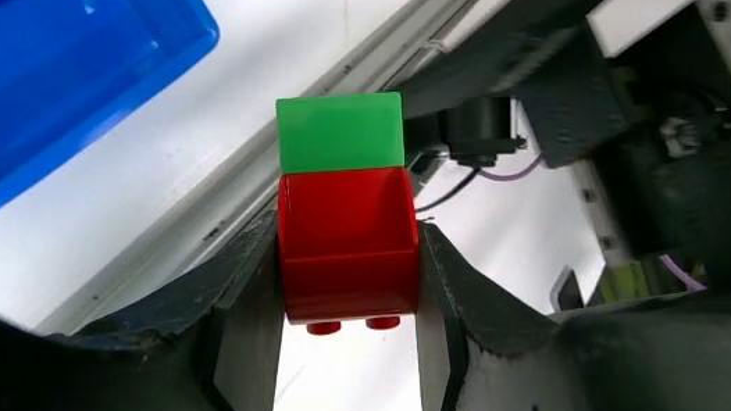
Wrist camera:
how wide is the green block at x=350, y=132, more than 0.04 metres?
no
